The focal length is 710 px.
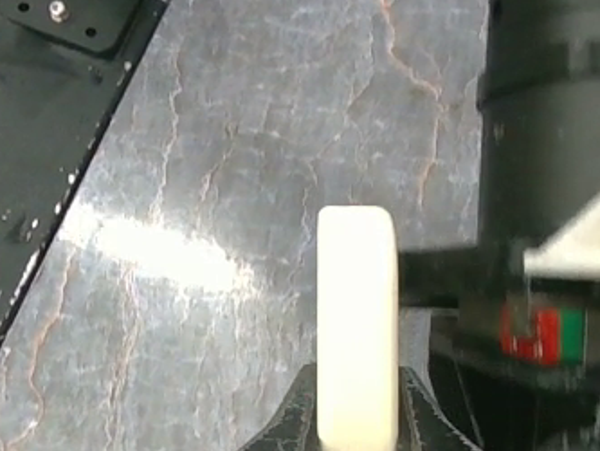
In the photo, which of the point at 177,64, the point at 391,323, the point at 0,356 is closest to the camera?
the point at 391,323

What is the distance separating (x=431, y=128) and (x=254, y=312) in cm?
15.5

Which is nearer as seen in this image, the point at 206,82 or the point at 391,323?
the point at 391,323

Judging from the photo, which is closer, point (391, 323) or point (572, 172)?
point (391, 323)

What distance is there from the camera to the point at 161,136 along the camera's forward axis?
0.419 meters

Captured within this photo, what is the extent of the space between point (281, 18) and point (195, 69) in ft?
0.207

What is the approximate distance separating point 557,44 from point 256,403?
10.97 inches

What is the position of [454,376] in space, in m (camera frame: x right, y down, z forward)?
(0.042, 0.040, 0.183)

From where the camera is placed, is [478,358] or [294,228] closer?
[478,358]

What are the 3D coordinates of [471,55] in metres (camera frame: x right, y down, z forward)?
(0.109, -0.107, 0.448)

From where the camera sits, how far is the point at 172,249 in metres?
0.397

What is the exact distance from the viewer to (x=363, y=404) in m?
0.096

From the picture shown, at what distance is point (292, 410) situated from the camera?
0.120 m

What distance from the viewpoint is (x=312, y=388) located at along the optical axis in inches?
5.23

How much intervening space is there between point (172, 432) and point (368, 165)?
0.186 meters

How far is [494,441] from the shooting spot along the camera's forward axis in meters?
0.172

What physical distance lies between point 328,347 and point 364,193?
0.318m

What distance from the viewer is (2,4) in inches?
16.92

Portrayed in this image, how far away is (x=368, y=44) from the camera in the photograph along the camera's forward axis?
44.7 centimetres

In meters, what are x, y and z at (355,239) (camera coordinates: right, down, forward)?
(0.008, 0.002, 0.104)

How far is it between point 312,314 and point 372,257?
0.289 m

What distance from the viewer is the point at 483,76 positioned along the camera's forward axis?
6.16 inches

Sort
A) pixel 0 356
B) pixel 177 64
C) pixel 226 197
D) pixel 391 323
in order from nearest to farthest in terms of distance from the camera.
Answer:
1. pixel 391 323
2. pixel 0 356
3. pixel 226 197
4. pixel 177 64
